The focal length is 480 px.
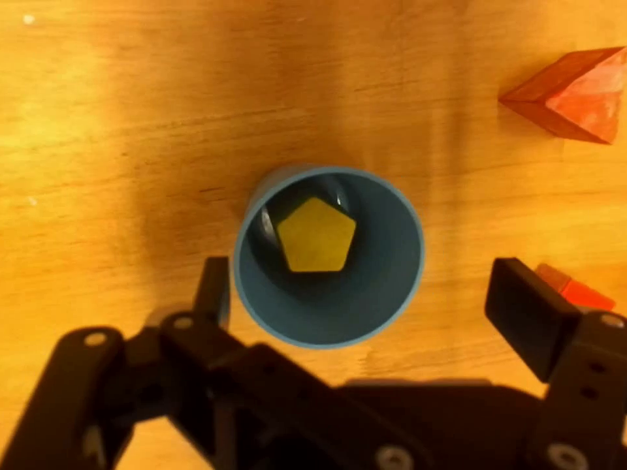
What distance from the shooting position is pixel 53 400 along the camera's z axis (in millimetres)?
84

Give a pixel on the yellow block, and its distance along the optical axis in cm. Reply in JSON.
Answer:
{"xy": [315, 235], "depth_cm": 23.9}

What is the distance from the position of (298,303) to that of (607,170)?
0.20 m

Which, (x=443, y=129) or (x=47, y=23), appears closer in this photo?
(x=47, y=23)

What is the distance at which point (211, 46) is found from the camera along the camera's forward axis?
241 millimetres

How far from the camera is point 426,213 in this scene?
0.933ft

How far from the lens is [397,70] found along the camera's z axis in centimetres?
25.9

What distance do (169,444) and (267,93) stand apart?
22.4cm

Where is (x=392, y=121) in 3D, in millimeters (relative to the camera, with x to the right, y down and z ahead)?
(42, -62, 266)

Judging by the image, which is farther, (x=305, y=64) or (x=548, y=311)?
(x=305, y=64)

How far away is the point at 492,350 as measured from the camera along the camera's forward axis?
31.7 cm

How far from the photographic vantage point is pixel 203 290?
130 mm

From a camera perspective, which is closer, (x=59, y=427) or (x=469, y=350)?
(x=59, y=427)

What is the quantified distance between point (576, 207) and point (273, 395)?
0.27m

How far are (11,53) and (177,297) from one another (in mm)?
152

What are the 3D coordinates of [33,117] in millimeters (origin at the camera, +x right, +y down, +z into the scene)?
(-143, -60, 236)

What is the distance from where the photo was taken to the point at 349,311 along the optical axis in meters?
0.21

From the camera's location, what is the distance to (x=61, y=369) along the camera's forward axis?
0.09 metres
